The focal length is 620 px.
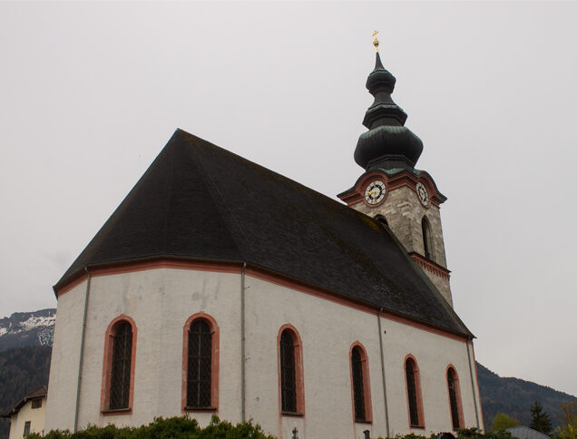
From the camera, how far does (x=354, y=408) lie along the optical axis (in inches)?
836

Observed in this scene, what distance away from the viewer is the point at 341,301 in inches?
871

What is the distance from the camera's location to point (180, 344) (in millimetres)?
17188

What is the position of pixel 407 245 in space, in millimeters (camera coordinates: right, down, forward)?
(6264, 1358, 32656)

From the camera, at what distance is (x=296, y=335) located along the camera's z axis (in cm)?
1992

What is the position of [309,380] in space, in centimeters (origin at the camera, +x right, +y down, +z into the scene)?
(68, 513, 1983)

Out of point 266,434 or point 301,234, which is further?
point 301,234

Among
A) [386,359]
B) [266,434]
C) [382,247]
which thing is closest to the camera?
[266,434]

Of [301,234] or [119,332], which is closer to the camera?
[119,332]

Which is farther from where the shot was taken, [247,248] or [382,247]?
[382,247]

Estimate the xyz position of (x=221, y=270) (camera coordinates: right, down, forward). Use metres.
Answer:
(-1.99, 1.53, 18.53)

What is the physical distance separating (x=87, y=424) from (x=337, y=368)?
823 centimetres

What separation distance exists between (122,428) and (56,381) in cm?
393

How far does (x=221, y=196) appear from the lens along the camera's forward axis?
71.3 feet

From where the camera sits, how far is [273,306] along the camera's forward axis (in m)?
19.4

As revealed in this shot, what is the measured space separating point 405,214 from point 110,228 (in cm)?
1765

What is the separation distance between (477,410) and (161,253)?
57.7 feet

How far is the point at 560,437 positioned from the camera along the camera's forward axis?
43.5ft

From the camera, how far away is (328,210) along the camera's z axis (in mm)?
29188

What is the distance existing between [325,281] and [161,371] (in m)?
7.31

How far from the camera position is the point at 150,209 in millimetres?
20359

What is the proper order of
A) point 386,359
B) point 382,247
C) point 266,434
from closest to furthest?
1. point 266,434
2. point 386,359
3. point 382,247

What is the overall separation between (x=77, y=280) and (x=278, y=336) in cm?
648
